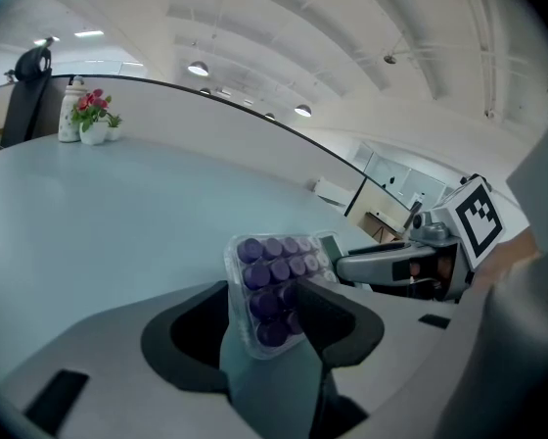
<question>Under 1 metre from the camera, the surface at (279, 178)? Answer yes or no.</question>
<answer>yes</answer>
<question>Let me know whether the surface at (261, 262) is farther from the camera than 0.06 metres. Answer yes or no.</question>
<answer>yes</answer>
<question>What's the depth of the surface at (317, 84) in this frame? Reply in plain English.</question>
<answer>3.389 metres, roughly.</answer>
